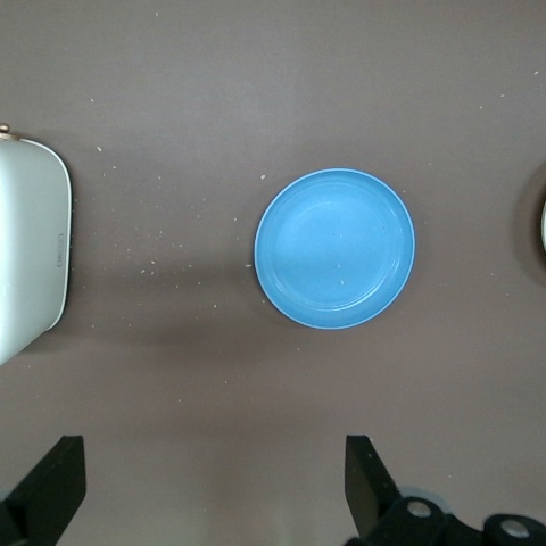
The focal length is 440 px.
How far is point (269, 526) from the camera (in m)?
0.652
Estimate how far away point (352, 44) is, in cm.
50.9
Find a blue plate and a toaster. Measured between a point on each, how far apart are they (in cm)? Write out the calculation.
Blue plate: pixel (334, 264), depth ~ 56.0 cm
Toaster: pixel (14, 262), depth ~ 39.6 cm
Difference across the image ~ 32.2 cm
Depth difference = 56.0 - 39.6 = 16.4 cm
Distance = sqrt(difference across the image**2 + depth difference**2) = sqrt(32.2**2 + 16.4**2) = 36.1 cm
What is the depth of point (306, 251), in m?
0.554
